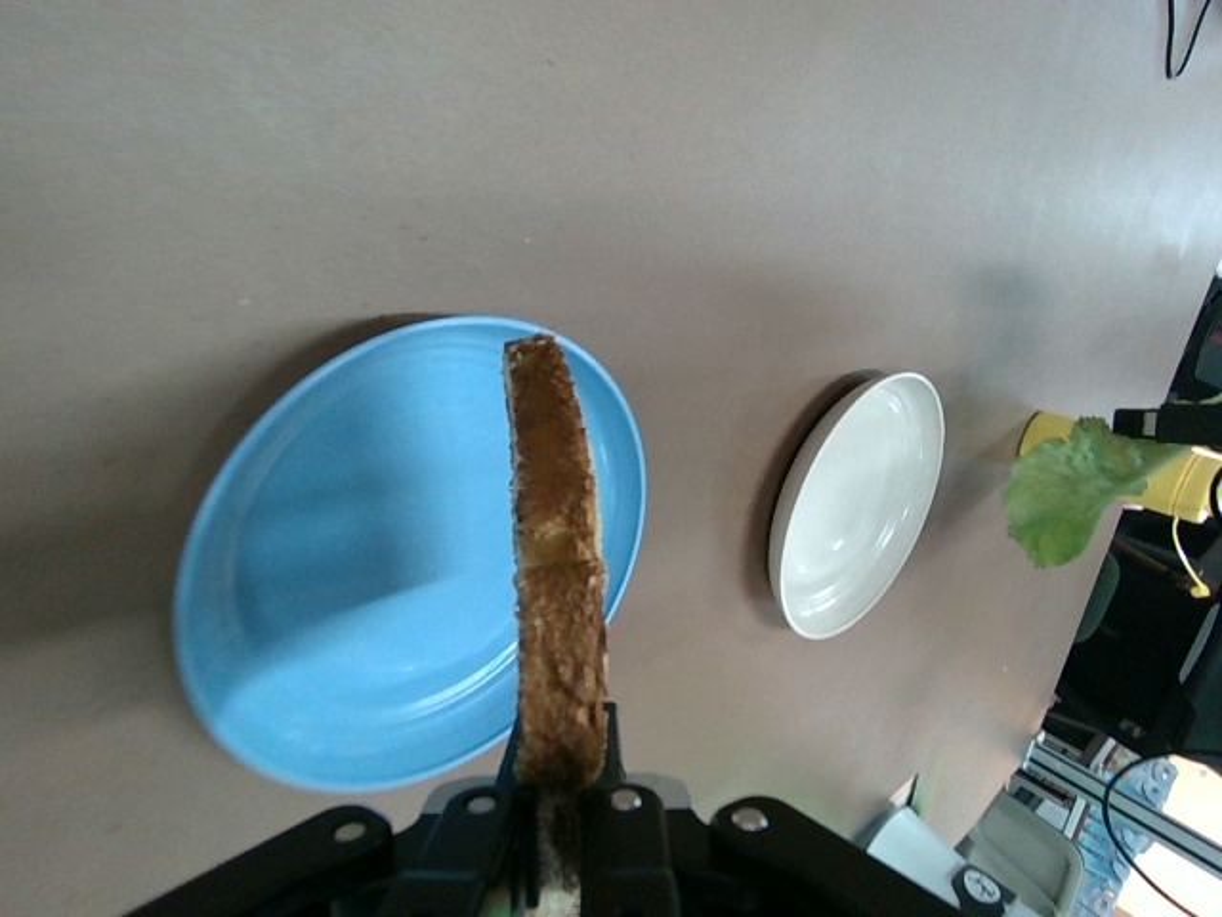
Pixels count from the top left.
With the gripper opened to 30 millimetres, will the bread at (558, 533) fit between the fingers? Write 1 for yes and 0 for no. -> 1
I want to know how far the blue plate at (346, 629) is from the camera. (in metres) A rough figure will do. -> 0.29 metres
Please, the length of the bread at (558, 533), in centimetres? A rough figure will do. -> 9 centimetres
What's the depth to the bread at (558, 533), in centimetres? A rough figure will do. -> 14 centimetres
